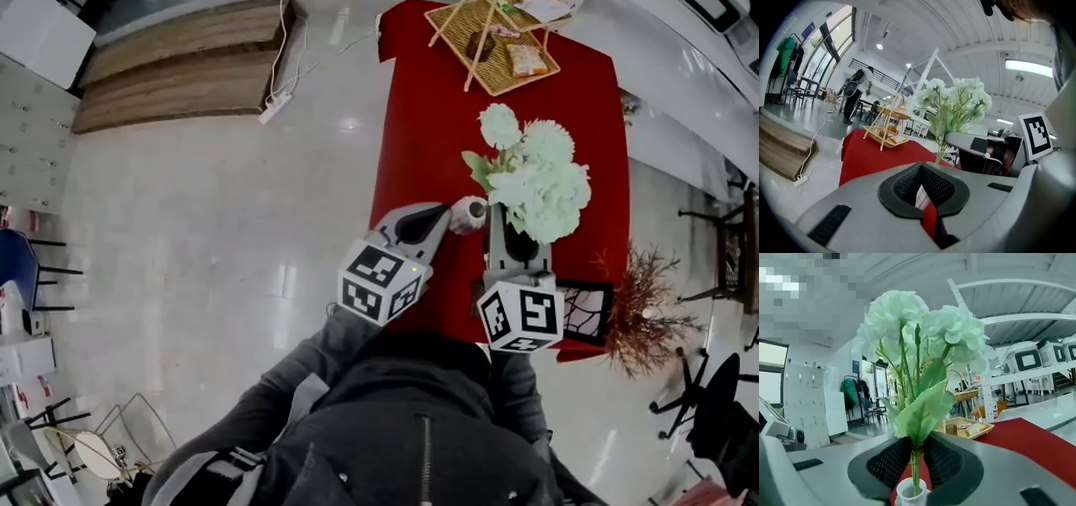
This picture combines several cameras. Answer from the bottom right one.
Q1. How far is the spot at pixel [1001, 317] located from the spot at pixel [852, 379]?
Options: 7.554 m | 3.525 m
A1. 3.525 m

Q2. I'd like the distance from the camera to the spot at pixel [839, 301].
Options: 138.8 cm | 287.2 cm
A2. 138.8 cm

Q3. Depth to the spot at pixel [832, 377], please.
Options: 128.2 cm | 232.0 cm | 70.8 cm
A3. 232.0 cm

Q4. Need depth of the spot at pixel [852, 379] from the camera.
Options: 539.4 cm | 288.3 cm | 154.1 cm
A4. 288.3 cm

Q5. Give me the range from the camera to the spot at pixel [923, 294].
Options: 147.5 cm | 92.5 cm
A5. 147.5 cm

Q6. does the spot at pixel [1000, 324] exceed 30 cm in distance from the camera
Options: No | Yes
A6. Yes

